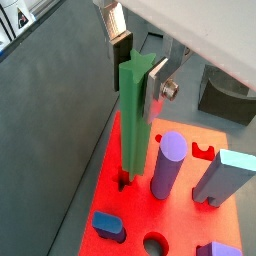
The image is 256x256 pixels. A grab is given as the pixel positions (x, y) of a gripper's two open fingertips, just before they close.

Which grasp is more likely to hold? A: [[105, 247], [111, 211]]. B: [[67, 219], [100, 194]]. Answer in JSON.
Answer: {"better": "A", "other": "misses"}

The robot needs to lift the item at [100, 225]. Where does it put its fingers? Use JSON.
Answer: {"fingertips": [[106, 249], [114, 211]]}

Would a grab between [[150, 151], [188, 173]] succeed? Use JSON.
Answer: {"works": true}

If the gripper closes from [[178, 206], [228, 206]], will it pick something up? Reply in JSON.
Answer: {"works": false, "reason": "misses"}

